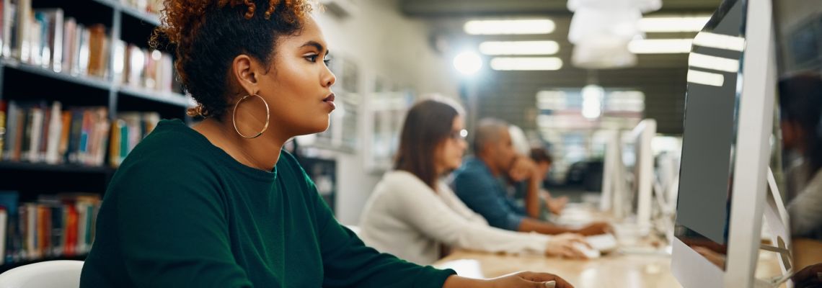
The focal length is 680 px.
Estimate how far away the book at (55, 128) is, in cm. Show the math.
Endpoints: (58, 101), (52, 163)
Actual span ≈ 21.9 cm
Apparent span = √((58 - 52)² + (163 - 101)²) = 62 px
Distance from the camera = focal length × actual span / apparent span = 680 × 21.9 / 62 = 240.2 cm
